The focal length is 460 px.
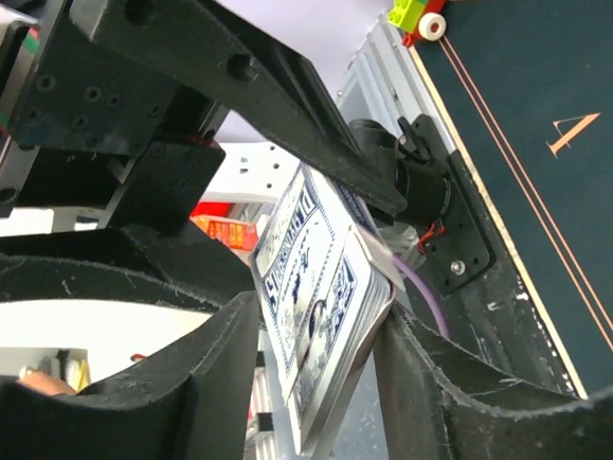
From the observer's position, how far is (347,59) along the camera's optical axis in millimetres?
680

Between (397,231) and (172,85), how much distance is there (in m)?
0.39

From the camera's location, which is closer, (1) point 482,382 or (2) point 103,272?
(1) point 482,382

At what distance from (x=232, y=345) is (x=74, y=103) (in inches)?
3.43

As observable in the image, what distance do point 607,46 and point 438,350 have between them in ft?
1.20

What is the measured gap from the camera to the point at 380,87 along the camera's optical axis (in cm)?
60.9

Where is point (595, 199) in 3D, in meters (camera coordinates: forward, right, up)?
(0.338, 0.216, 0.023)

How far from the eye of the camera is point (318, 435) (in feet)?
0.41

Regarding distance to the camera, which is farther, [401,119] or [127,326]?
[127,326]

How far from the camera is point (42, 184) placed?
15.2 centimetres

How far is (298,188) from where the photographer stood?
0.589 feet

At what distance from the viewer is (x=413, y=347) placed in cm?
9.4

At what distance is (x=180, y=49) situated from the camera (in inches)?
4.99

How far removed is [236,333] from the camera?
4.12 inches

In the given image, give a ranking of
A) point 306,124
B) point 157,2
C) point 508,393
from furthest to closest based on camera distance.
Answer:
point 306,124, point 157,2, point 508,393

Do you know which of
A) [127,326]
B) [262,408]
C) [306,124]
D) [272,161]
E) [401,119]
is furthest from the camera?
[127,326]

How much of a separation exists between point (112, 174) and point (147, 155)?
15 mm

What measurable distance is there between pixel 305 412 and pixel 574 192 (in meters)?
0.32

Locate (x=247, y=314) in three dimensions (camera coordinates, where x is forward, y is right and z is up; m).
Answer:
(0.120, -0.015, -0.022)

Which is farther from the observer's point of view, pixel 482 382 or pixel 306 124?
pixel 306 124

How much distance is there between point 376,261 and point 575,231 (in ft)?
0.99

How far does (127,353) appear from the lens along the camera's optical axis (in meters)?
2.46

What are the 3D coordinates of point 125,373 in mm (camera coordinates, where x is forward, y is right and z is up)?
(81, -32, -25)
